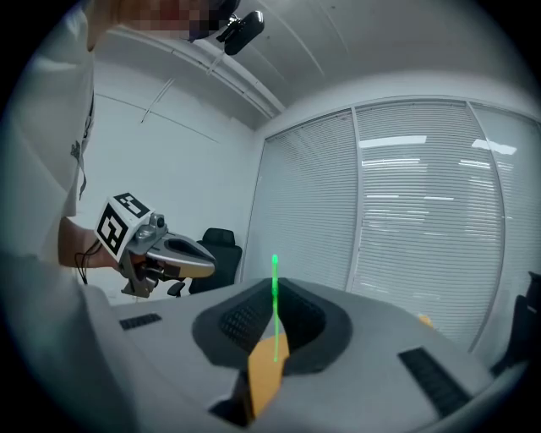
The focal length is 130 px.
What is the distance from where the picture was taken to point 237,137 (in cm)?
145.5

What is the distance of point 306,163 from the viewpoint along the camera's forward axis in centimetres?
104.2

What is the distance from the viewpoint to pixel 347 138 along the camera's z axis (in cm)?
81.5

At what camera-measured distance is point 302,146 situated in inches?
42.89

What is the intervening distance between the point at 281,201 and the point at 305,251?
486 mm

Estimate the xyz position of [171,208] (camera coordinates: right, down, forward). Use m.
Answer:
(-0.935, -0.062, 1.008)

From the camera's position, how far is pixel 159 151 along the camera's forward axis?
879 millimetres

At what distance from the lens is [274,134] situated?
1333 millimetres

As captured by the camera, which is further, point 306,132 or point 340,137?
point 306,132

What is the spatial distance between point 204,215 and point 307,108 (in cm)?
156.0

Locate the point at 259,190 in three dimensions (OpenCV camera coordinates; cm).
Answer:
(-13.8, -26.9, 138.2)

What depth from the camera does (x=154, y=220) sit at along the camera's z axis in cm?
16.4

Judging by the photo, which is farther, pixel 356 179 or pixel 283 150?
pixel 283 150

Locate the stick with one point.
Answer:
[275, 293]

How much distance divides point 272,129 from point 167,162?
1.209 m

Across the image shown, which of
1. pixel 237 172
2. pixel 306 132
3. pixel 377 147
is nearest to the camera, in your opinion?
pixel 377 147

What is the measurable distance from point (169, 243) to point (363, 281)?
0.940 metres

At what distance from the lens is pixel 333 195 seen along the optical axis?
0.860 m
